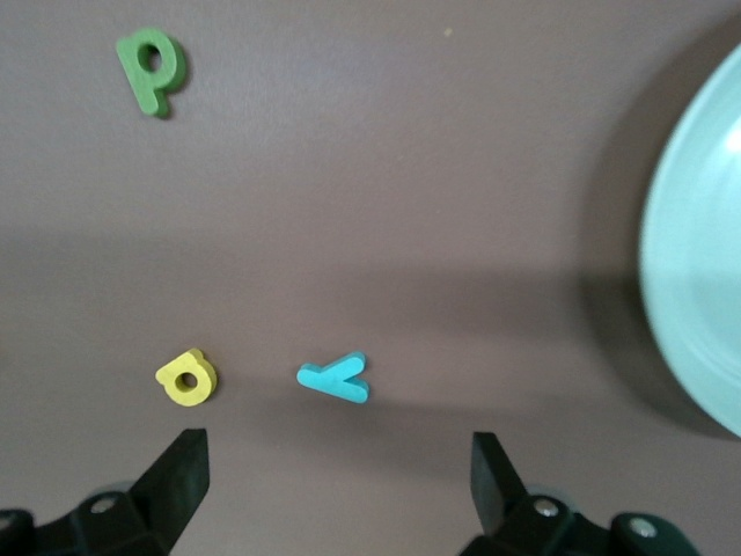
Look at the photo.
Give the lateral move that would center the gripper on the blue plate near (690, 234). No need to be exact.
Answer: Right 6 in
Vertical offset of the blue plate near (690, 234) w.r.t. gripper axis, tool frame. No need to be exact.
Answer: Up 3 in
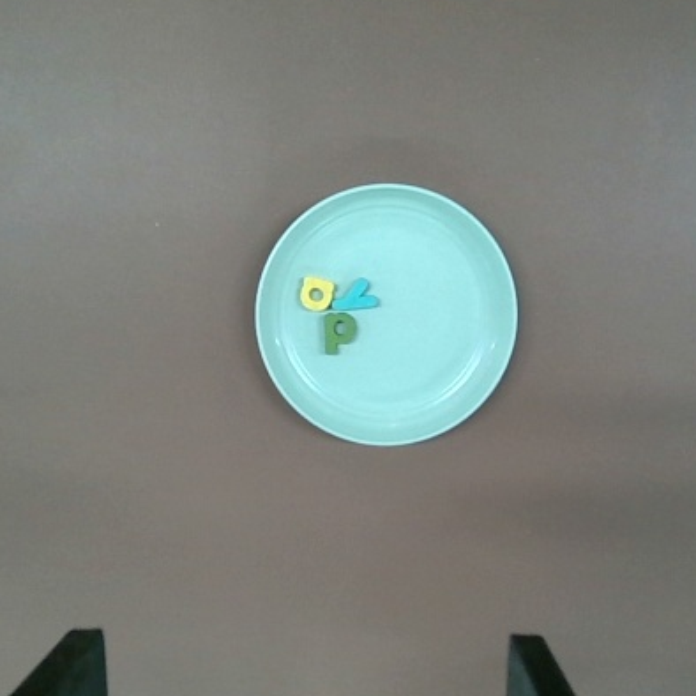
Give the lateral move that would center the gripper on the blue plate near (407, 371). No need to be exact.
Answer: Right 2 in
